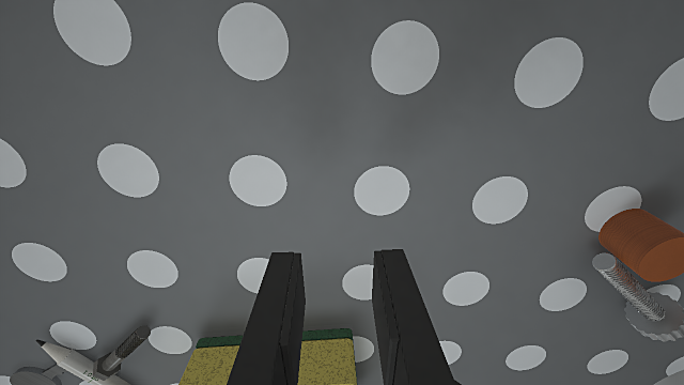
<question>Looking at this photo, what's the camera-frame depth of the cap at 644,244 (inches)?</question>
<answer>5.2 inches</answer>
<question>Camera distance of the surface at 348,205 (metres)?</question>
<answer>0.145 metres</answer>
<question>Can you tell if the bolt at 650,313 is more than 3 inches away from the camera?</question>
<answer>yes</answer>
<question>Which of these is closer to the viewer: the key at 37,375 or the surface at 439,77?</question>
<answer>the surface at 439,77</answer>
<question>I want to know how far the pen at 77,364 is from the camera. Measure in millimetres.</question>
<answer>186 millimetres</answer>
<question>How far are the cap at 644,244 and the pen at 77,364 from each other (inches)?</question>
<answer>12.1 inches</answer>
